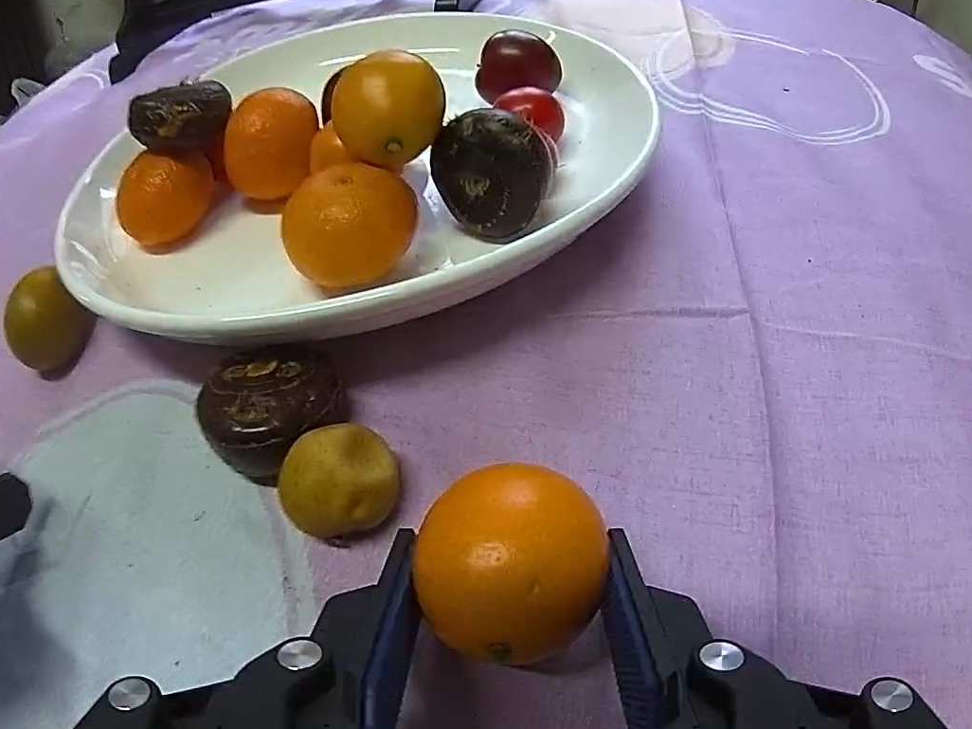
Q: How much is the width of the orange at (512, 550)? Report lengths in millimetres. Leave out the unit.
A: 35
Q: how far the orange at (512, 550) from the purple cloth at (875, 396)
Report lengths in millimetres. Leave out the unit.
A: 125
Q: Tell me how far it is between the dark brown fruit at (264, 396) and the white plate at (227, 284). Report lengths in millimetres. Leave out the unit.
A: 72
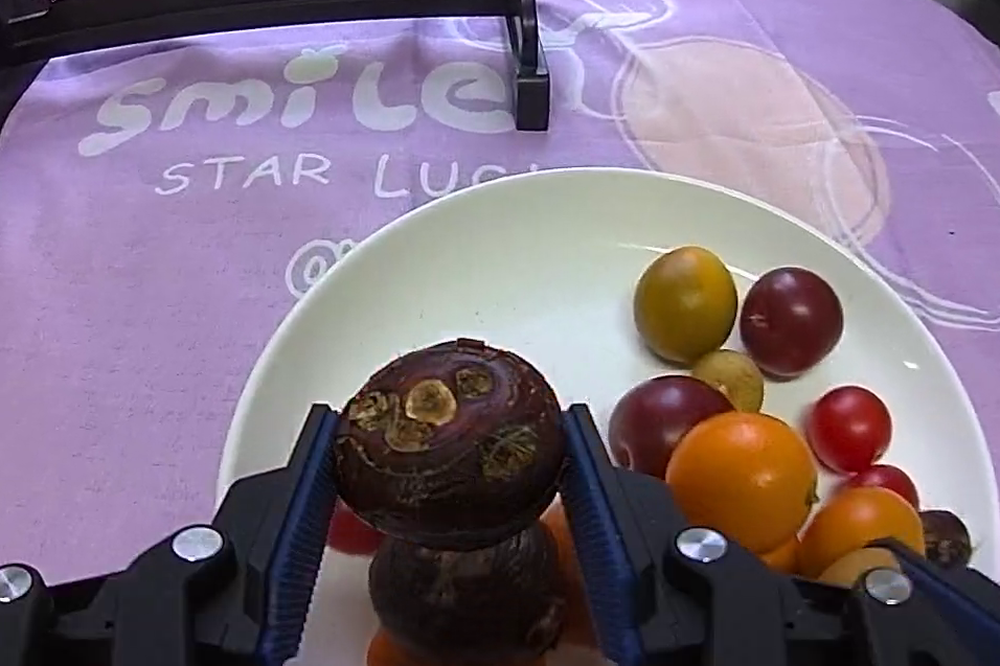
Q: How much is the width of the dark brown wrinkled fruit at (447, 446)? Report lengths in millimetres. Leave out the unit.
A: 39
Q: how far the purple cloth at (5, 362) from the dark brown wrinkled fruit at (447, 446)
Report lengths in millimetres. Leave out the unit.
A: 222
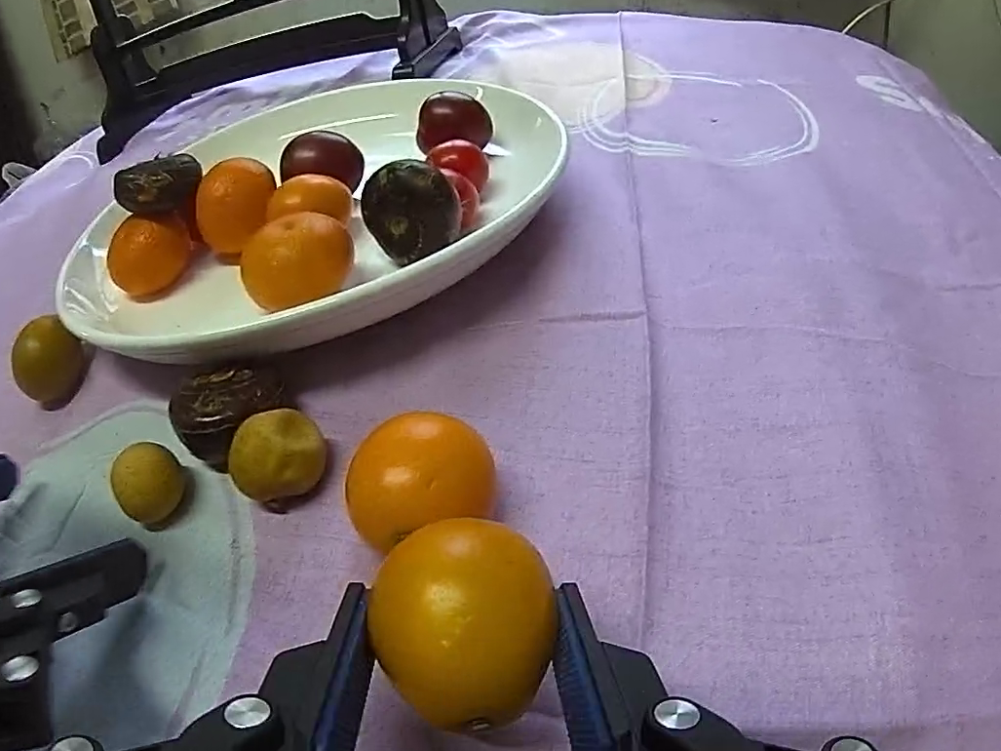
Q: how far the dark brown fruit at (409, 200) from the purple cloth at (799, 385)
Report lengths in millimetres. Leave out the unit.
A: 149
